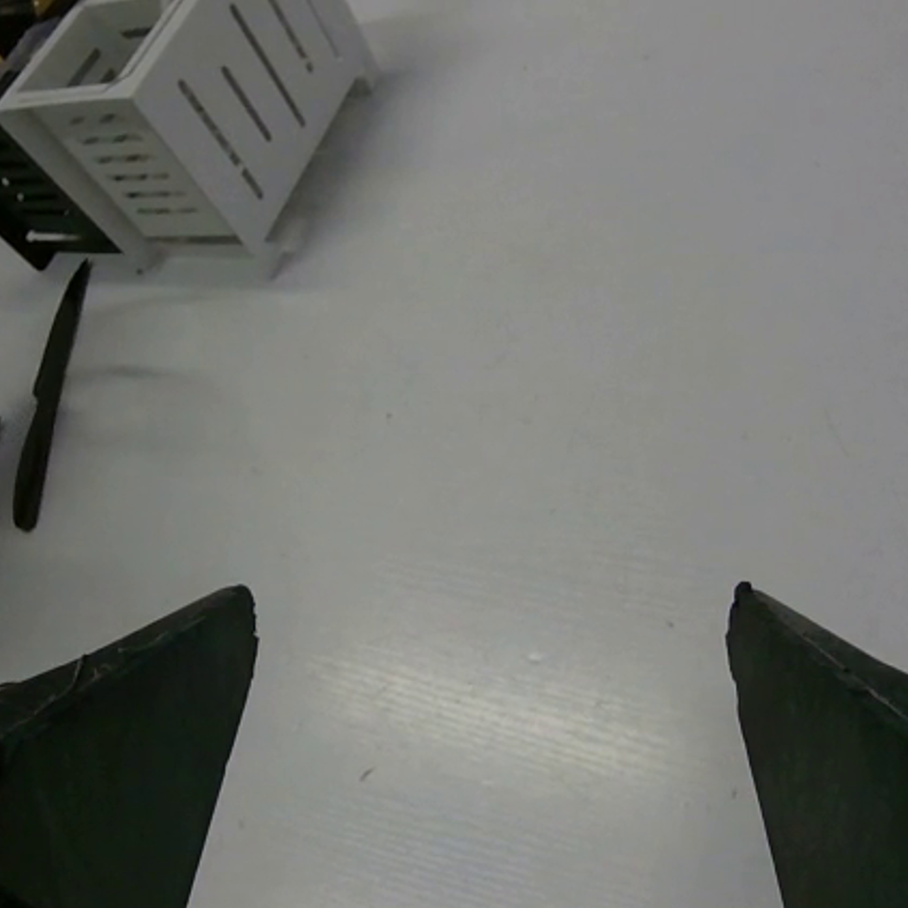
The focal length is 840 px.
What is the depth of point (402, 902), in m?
0.316
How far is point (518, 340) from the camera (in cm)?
43.2
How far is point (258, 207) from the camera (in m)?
0.494
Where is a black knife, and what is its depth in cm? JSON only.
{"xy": [31, 484], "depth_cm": 48.5}
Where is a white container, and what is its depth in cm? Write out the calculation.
Location: (179, 119)
Edge pixels: (9, 132), (325, 132)
Span in pixels = 325 - 9 = 316 px
Physical span ≈ 17.6 cm
Depth = focal length · physical span / span in pixels = 840 · 17.6 / 316 = 46.8 cm
